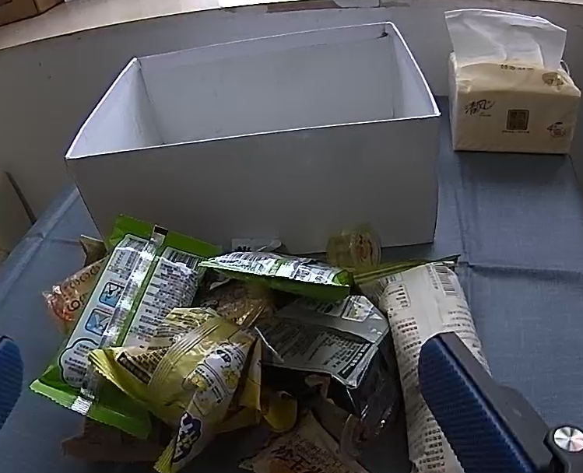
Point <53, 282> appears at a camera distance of 41.2 cm.
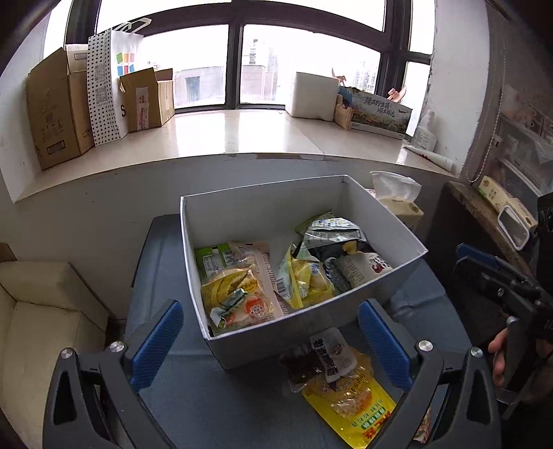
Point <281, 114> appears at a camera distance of 71.0 cm.
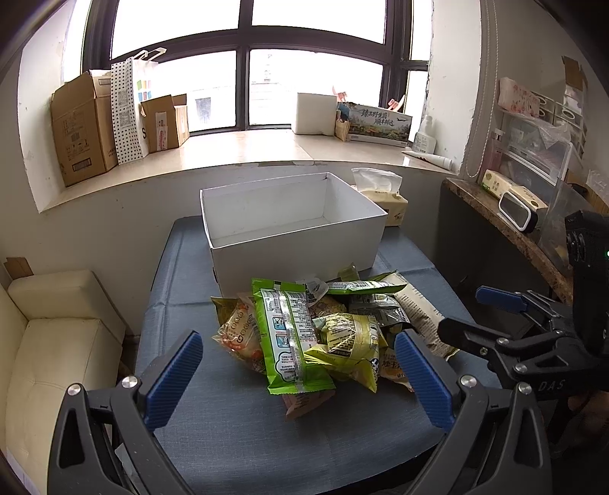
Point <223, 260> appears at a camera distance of 28.8 cm.
